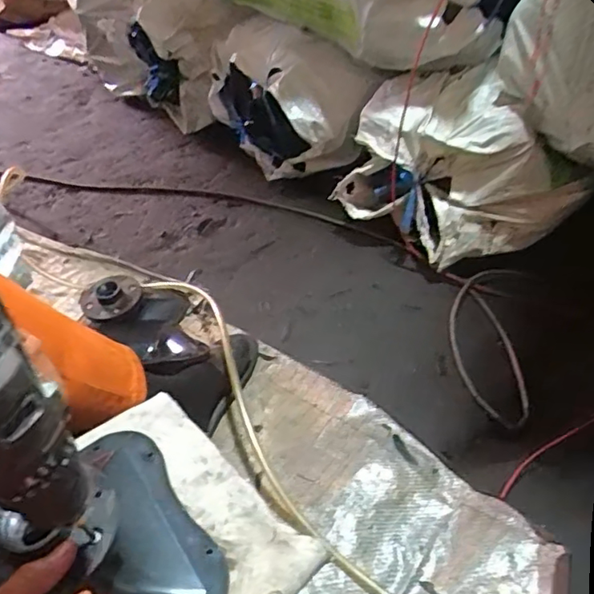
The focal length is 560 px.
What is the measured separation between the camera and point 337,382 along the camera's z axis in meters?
0.841

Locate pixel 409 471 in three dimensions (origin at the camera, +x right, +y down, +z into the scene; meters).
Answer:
(0.145, 0.225, 0.728)

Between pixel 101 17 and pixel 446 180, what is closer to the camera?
pixel 446 180

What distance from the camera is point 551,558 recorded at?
2.057 ft

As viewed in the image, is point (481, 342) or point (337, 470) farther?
point (481, 342)

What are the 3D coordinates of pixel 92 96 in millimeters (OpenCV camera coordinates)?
(-628, -616, 1736)

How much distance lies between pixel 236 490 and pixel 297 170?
836 mm

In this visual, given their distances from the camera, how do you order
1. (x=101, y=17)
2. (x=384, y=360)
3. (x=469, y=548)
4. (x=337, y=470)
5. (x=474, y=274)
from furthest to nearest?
1. (x=101, y=17)
2. (x=474, y=274)
3. (x=384, y=360)
4. (x=337, y=470)
5. (x=469, y=548)

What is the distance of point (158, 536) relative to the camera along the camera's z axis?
0.431m

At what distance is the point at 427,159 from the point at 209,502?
66.2 centimetres

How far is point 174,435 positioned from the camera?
499mm

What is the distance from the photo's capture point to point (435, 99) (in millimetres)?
969

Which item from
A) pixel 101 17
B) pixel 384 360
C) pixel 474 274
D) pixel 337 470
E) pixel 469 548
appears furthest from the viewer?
pixel 101 17

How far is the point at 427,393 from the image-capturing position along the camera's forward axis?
0.842 metres

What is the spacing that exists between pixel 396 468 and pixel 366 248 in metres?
0.465

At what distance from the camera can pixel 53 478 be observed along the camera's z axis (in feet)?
0.927

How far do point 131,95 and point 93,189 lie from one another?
44.6 centimetres

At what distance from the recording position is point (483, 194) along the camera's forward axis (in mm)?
909

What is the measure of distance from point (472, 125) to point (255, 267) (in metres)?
0.459

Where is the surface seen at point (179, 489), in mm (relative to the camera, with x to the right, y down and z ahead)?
(-95, 157, 464)

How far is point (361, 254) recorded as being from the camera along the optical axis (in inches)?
41.74

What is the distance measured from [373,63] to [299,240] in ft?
1.171
